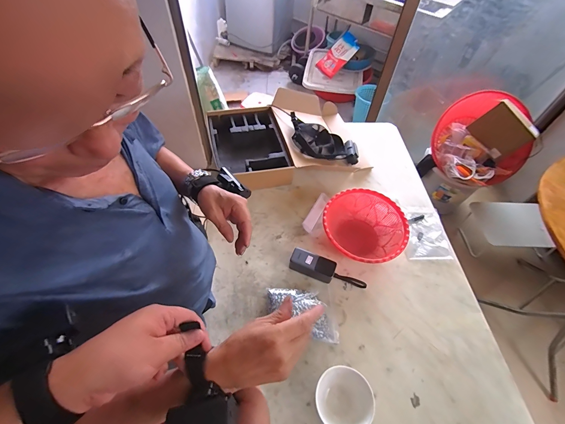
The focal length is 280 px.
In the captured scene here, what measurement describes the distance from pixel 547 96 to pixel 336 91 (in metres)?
1.31

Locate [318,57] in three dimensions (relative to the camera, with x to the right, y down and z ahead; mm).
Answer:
(326, -1400, 2556)

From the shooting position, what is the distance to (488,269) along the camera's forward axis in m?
1.65

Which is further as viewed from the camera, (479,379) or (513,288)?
(513,288)

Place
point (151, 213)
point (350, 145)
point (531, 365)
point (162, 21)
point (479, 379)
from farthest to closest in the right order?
1. point (531, 365)
2. point (162, 21)
3. point (350, 145)
4. point (479, 379)
5. point (151, 213)

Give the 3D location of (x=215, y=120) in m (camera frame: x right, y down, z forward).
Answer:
(-0.265, -0.365, 1.116)

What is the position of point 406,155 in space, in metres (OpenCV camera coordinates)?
(0.522, -0.237, 1.182)

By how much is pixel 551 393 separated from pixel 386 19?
2447 mm

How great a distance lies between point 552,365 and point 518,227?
2.210ft

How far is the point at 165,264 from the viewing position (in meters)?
0.46

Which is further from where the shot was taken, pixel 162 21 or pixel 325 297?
pixel 162 21

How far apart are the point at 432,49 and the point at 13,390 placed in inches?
68.76

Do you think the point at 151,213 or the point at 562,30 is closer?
the point at 151,213

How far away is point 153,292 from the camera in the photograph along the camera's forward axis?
0.43 metres

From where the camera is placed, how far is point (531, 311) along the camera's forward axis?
136.3 cm

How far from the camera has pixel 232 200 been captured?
1.584ft

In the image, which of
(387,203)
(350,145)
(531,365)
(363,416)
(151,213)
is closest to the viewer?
(151,213)

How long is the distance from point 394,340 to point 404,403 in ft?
0.46

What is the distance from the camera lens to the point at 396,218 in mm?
916

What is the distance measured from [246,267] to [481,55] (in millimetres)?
2182

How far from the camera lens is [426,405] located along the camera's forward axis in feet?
2.21

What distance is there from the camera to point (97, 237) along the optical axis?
1.114ft

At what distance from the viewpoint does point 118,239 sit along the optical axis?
36.2cm
